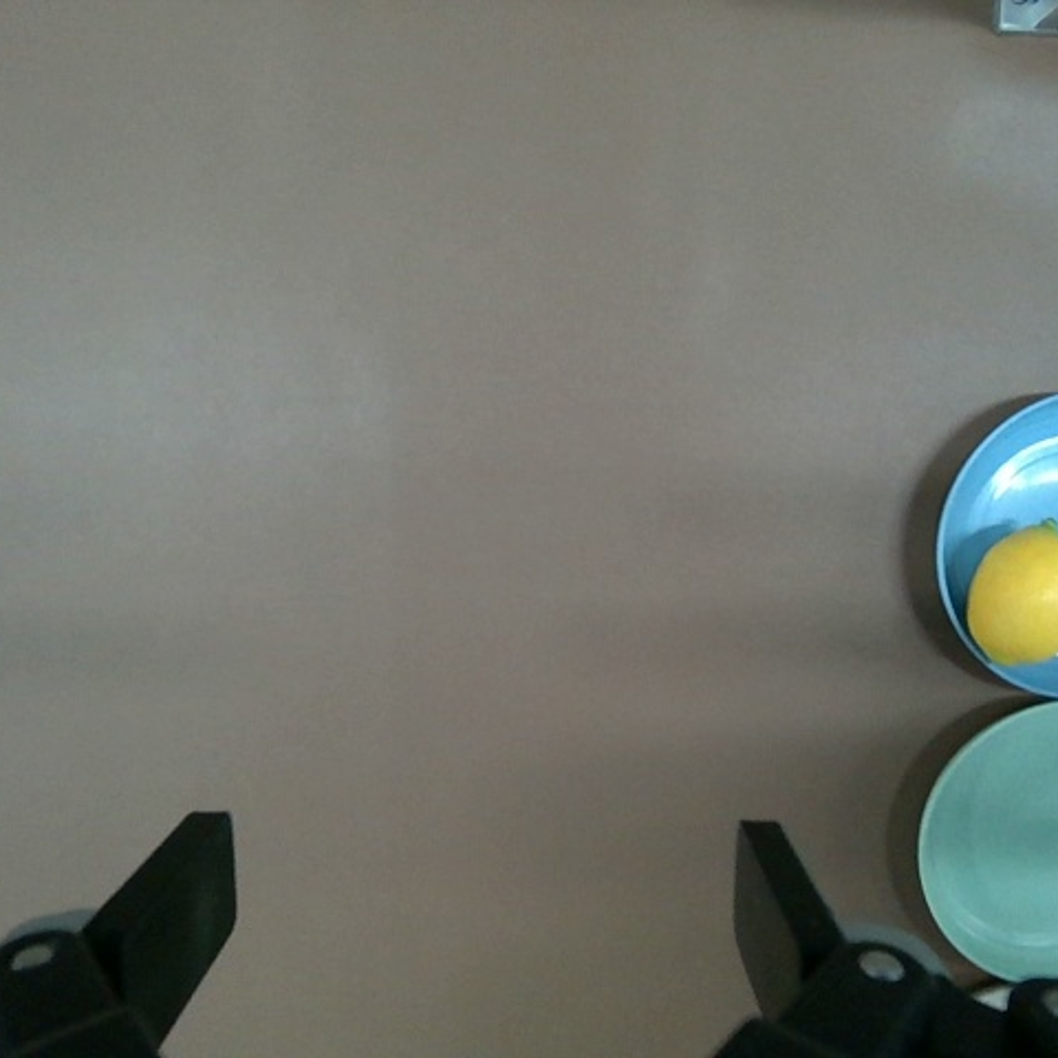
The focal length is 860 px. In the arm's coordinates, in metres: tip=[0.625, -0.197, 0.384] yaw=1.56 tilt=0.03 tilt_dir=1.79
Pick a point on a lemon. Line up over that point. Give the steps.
Lemon: pixel (1032, 598)
Spot straight below the gripper: (507, 587)
Gap right in the image ≈ 0.309 m
Gap up in the image ≈ -0.007 m
Image right, in the arm's axes = (cos(yaw), sin(yaw)) = (cos(1.56), sin(1.56)) = (0.011, 1.000)
Image up, in the arm's axes = (-sin(yaw), cos(yaw)) = (-1.000, 0.011)
Move = gap right × image right + gap up × image up = 0.309 × (0.011, 1.000) + (-0.007) × (-1.000, 0.011) = (0.010, 0.309) m
Target = tip + move = (0.625, -0.197) + (0.010, 0.309) = (0.635, 0.112) m
Length of the move = √(0.010² + 0.309²) = 0.309 m
Lined up already (within 0.02 m)? 0.309 ≥ 0.02, so no
